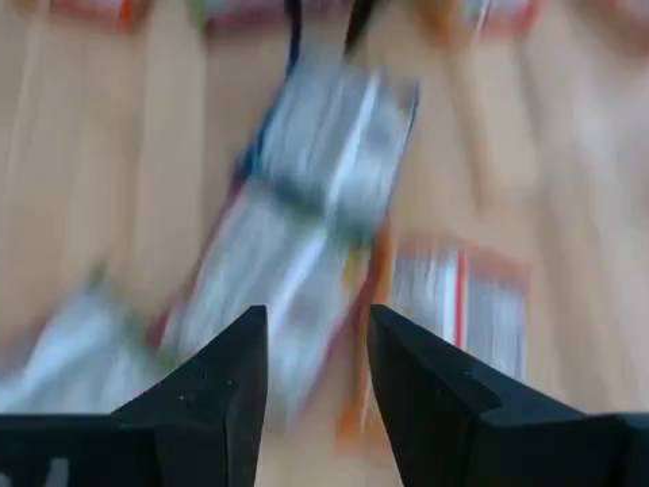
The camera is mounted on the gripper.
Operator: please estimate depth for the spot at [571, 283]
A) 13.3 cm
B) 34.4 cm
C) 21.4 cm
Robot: B
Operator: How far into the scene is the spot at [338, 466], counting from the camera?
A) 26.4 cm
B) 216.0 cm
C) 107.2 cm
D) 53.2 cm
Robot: A
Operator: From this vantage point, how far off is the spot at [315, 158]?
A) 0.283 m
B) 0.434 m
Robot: A
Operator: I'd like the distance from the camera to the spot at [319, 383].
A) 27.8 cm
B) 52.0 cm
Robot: A
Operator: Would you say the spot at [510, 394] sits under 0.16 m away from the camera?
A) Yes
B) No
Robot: A
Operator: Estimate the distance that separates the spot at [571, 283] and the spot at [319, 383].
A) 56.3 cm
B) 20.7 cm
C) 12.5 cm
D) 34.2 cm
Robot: B
